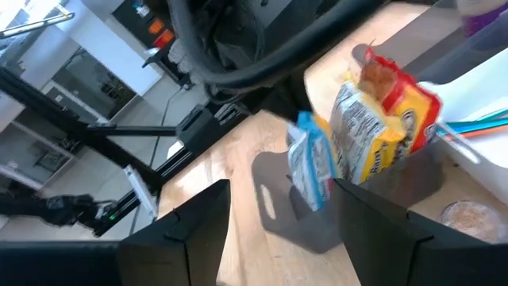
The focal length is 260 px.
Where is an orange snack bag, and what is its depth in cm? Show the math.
Pixel: (408, 102)
Endpoints: (384, 58), (424, 144)
Span in pixels = sqrt((424 - 384)^2 + (144 - 58)^2) = 95 px
True span: about 8.8 cm
Depth = focal length * true span / span in pixels = 260 * 8.8 / 95 = 24.1 cm
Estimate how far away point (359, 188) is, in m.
0.093
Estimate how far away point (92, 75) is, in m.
4.775
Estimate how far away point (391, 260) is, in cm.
6.6
